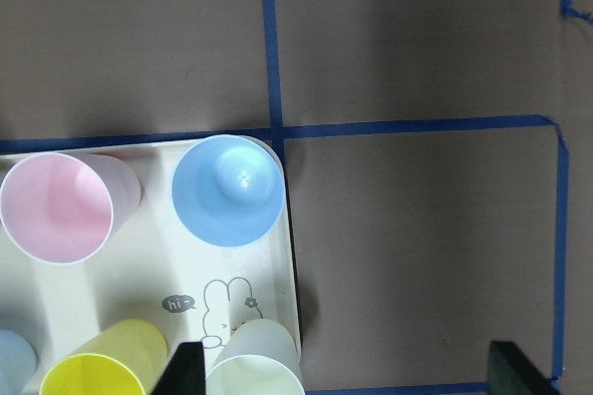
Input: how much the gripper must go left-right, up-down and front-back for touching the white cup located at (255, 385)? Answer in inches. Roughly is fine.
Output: left by 3 in, down by 6 in, forward by 9 in
